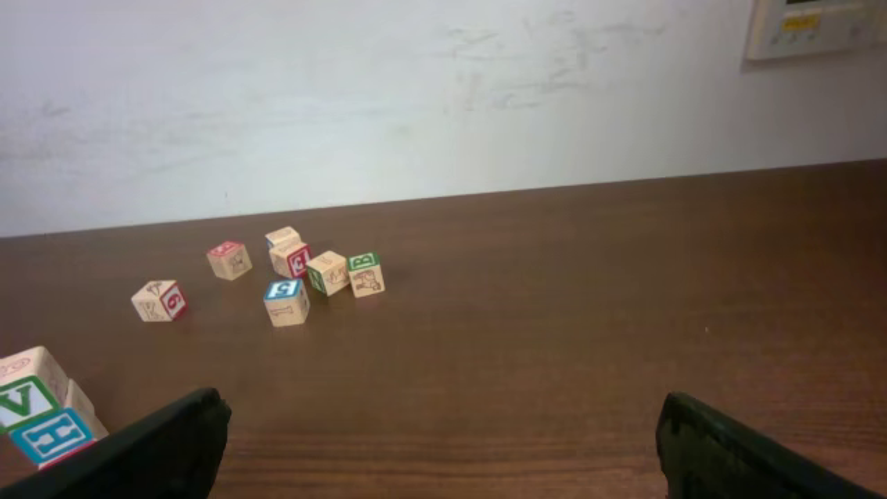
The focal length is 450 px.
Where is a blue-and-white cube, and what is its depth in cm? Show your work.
Location: (287, 305)
Edge pixels: (281, 280), (292, 324)
Span in pixels = sqrt((292 - 281)^2 + (324 - 280)^2) = 45 px
Actual span ≈ 4.2 cm
Depth = focal length * actual span / span in pixels = 450 * 4.2 / 45 = 42.0 cm
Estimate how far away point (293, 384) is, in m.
0.343
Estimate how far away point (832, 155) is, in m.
0.573
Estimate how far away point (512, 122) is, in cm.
57.3
